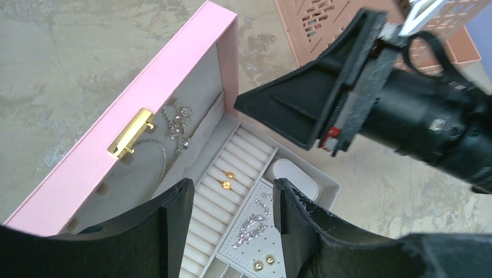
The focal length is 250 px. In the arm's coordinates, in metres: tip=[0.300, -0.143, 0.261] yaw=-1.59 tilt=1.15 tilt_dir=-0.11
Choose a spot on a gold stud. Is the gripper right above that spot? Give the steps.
Gold stud: at (226, 185)
Spot straight below the gripper: (214, 203)
Error right in the picture: about 0.016 m
Error up in the picture: about 0.023 m
Picture right, in the arm's axes = (cos(yaw), sin(yaw)) = (cos(-1.59), sin(-1.59)) = (-0.019, -1.000)
Picture up, in the arm's axes = (-sin(yaw), cos(yaw)) = (1.000, -0.019)
Move = error right * picture right + error up * picture up = 0.016 * (-0.019, -1.000) + 0.023 * (1.000, -0.019) = (0.023, -0.016) m
New position = tip + move = (0.300, -0.143) + (0.023, -0.016) = (0.323, -0.159) m
Distance to move = sqrt(0.023^2 + (-0.016)^2) = 0.028 m
Lined up (within 0.02 m)? 0.028 >= 0.02, so no
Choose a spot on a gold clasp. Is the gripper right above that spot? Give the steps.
Gold clasp: at (120, 147)
Spot straight below the gripper: (214, 203)
Error right in the picture: about -0.068 m
Error up in the picture: about 0.019 m
Picture right, in the arm's axes = (cos(yaw), sin(yaw)) = (cos(-1.59), sin(-1.59)) = (-0.019, -1.000)
Picture up, in the arm's axes = (-sin(yaw), cos(yaw)) = (1.000, -0.019)
Move = error right * picture right + error up * picture up = -0.068 * (-0.019, -1.000) + 0.019 * (1.000, -0.019) = (0.020, 0.068) m
New position = tip + move = (0.300, -0.143) + (0.020, 0.068) = (0.320, -0.075) m
Distance to move = sqrt(0.020^2 + 0.068^2) = 0.071 m
Lined up (within 0.02 m)? 0.071 >= 0.02, so no
